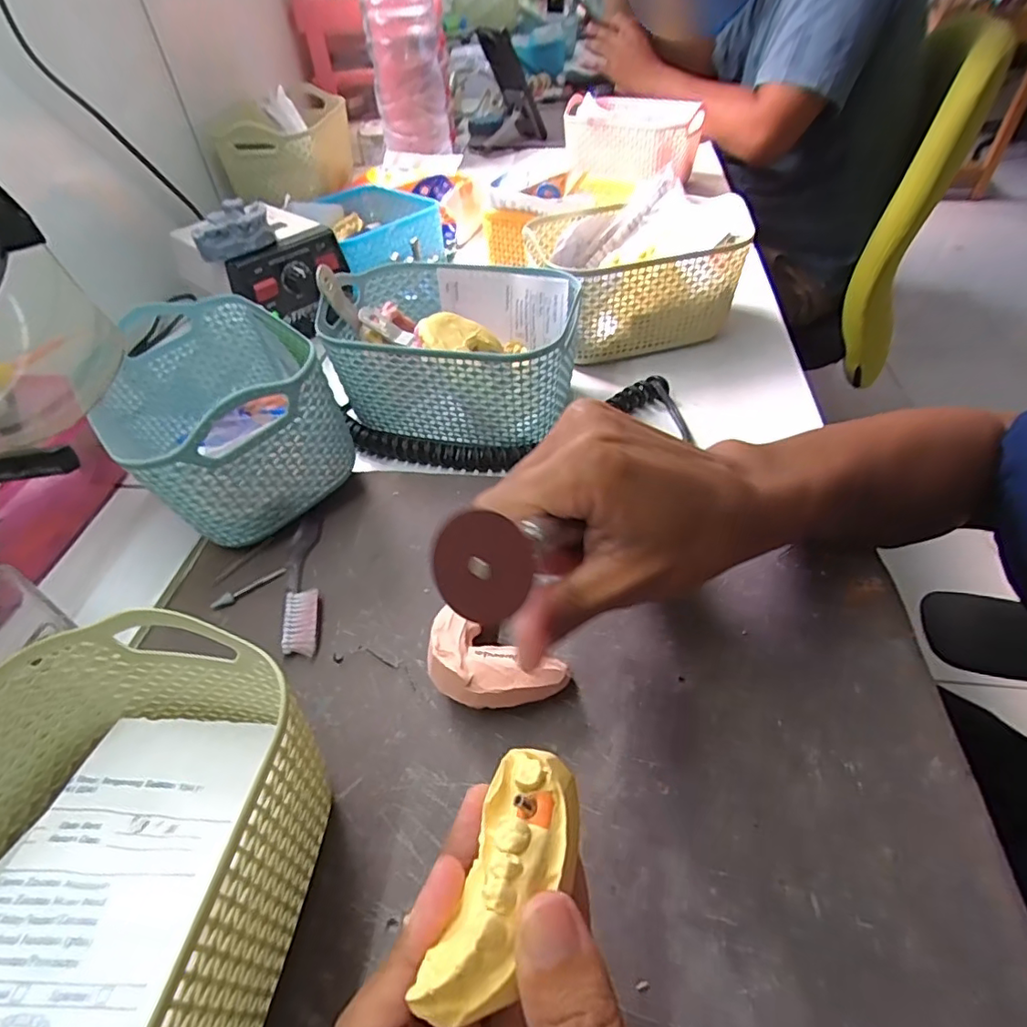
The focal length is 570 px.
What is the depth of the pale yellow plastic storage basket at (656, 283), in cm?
47.7
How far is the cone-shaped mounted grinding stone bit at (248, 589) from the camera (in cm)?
32.1
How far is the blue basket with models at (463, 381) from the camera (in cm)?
40.9
